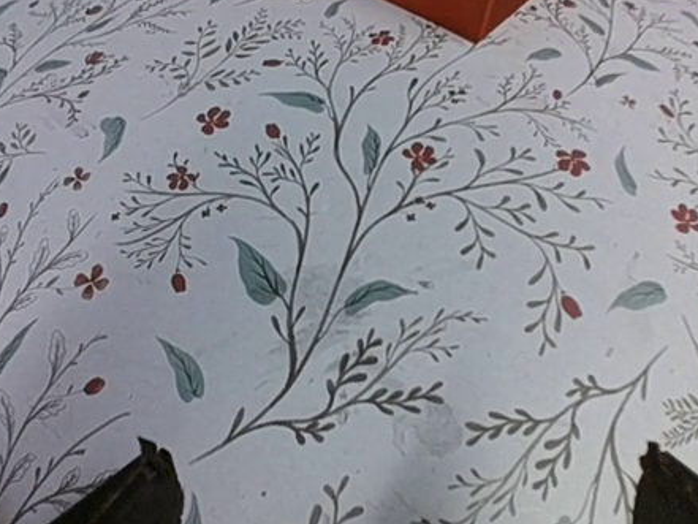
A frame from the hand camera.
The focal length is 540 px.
depth of the surface at column 95, row 413
A) 87 mm B) 167 mm C) 46 mm D) 24 mm
B

How much distance lies between the surface at column 95, row 413 and the surface at column 508, row 206, point to point?
A) 114 mm B) 280 mm C) 179 mm D) 73 mm
C

Compare the depth of the surface at column 124, row 516 and the surface at column 687, row 312. Which is farther?
A) the surface at column 124, row 516 B) the surface at column 687, row 312
B

Could you tell me how far apart the surface at column 124, row 516 and the surface at column 687, row 312 really are?
A) 212 mm B) 118 mm
A

